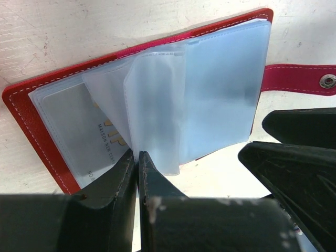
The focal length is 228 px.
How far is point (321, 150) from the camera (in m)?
0.099
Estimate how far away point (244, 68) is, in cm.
14.7
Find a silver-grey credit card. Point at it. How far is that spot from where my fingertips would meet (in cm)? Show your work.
Where the fingertips would meet: pixel (138, 154), depth ≈ 14.9 cm
Silver-grey credit card: pixel (79, 126), depth ≈ 12.8 cm
Ahead = object depth − fingertip depth = 12.8 − 14.9 = -2.1 cm
Right of the fingertips ≈ -3.2 cm
Down from the fingertips ≈ -1.8 cm
Straight-line distance = √(ahead² + right² + down²) = √((-2.1)² + (-3.2)² + (-1.8)²) = 4.2 cm
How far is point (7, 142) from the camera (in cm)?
12.4
